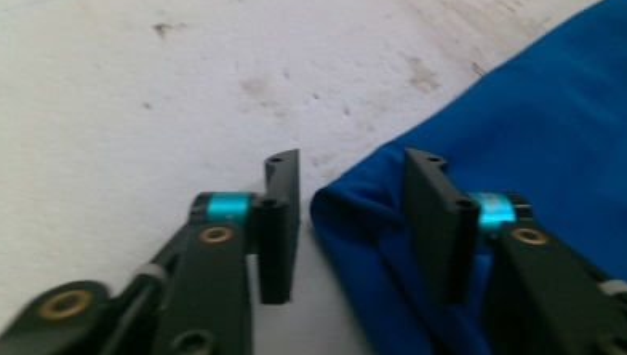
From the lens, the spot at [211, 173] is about 0.12 metres away.
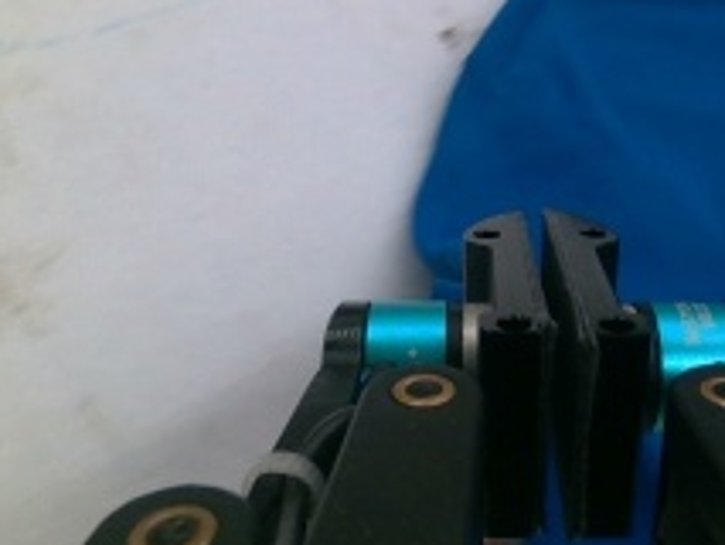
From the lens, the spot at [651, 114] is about 0.19 metres away.
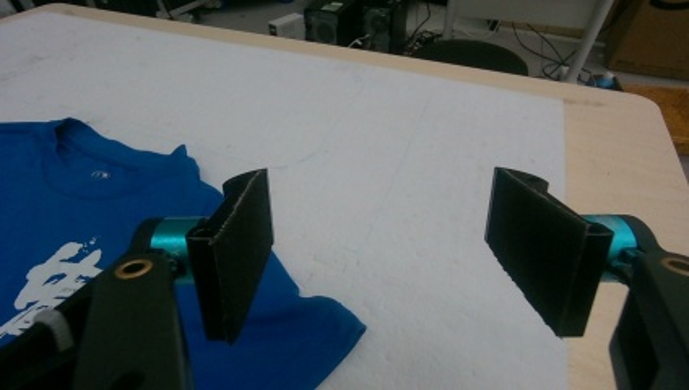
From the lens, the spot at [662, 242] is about 0.25 metres away.
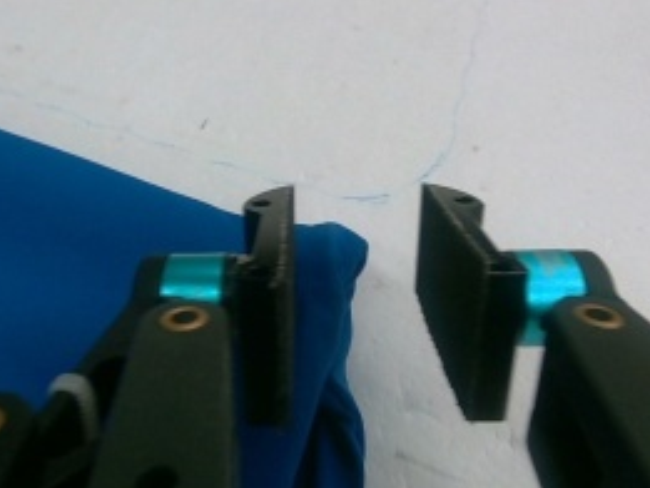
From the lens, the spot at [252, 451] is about 0.09 metres away.
